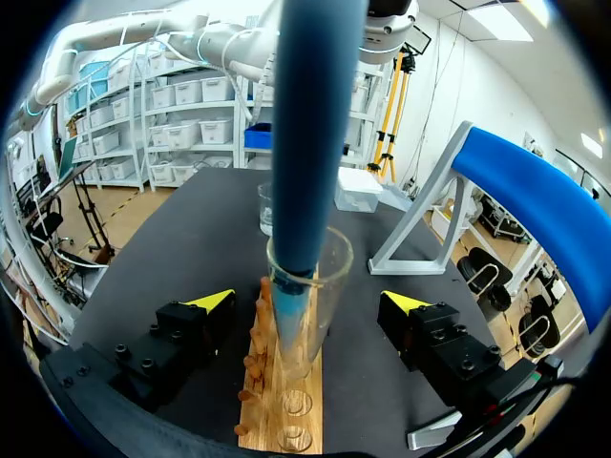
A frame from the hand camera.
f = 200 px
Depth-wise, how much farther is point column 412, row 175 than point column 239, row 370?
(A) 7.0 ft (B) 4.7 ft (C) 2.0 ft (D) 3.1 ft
(A) 7.0 ft
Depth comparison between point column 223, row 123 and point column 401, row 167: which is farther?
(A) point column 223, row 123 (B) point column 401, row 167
(B) point column 401, row 167
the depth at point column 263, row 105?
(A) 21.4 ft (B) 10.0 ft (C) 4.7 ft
(C) 4.7 ft
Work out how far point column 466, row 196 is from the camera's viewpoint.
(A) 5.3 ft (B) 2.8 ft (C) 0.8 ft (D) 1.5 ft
(C) 0.8 ft
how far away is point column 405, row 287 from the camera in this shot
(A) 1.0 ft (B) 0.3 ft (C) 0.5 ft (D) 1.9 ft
(A) 1.0 ft
